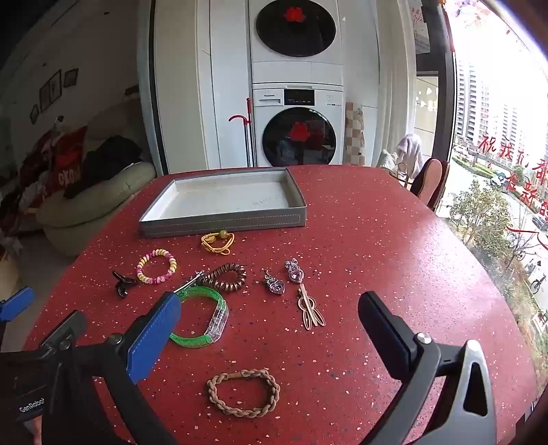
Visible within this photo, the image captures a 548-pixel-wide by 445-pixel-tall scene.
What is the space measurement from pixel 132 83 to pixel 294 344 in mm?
2418

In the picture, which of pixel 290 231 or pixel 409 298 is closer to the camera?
pixel 409 298

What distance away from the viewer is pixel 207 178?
19.41 inches

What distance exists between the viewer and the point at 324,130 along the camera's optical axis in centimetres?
124.8

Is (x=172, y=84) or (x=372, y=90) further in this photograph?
(x=372, y=90)

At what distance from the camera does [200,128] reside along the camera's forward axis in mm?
1006

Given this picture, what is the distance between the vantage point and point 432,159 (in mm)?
647

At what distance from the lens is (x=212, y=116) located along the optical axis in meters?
1.216

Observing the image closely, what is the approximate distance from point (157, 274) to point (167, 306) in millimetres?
208

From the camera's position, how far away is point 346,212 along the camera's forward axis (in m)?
0.381

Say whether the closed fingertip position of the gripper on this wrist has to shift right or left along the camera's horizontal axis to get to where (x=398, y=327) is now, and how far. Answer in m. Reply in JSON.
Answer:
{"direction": "right", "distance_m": 0.052}

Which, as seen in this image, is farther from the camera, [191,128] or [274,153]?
[274,153]

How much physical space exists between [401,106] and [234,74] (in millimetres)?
1041

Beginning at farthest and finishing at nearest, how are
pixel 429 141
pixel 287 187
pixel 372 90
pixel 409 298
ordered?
pixel 372 90
pixel 429 141
pixel 287 187
pixel 409 298

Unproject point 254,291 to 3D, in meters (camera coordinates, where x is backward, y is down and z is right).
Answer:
(-0.242, 0.067, -0.017)

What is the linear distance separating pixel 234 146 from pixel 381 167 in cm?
97.5

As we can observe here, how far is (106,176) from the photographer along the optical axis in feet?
3.307

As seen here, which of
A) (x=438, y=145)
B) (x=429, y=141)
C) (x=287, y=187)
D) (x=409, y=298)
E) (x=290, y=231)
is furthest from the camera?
(x=429, y=141)

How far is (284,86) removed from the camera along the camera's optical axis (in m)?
1.087

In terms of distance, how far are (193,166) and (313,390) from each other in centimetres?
122.3

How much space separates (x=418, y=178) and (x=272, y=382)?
0.969 m

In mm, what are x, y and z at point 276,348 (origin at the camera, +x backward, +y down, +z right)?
(-180, 110, 8)

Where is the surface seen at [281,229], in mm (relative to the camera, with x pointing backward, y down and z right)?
(-344, -7, 21)

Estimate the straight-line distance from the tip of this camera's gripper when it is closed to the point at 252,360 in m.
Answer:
0.093

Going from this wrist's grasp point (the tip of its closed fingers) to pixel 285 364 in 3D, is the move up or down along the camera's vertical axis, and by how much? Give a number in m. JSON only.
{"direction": "down", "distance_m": 0.083}

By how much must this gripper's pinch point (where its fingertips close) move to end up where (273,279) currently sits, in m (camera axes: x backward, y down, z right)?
(-0.120, 0.018, 0.005)

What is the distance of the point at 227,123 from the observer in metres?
1.270
